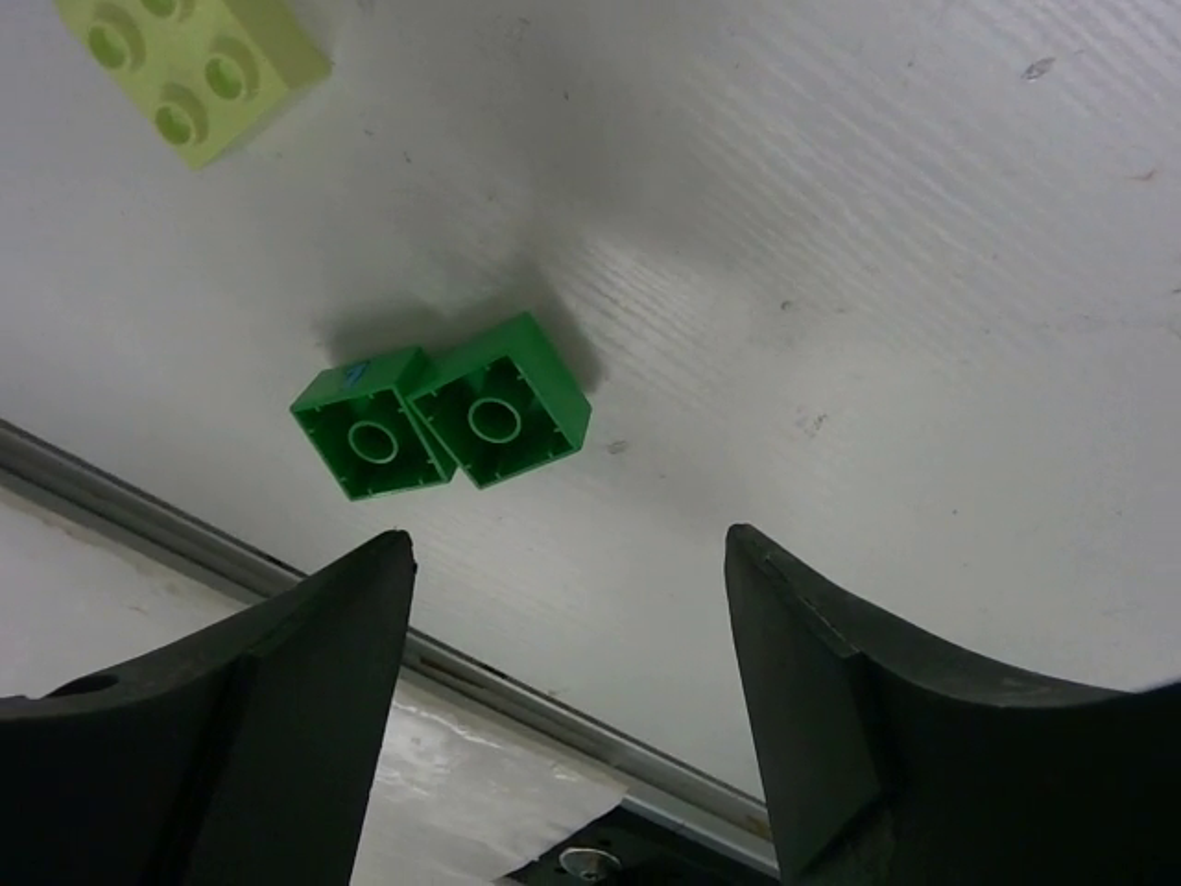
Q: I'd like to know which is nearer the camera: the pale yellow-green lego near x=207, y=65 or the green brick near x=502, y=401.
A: The pale yellow-green lego is closer to the camera.
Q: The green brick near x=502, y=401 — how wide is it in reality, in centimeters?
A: Approximately 3.7 cm.
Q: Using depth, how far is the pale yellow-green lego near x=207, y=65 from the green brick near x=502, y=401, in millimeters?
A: About 88 mm apart.
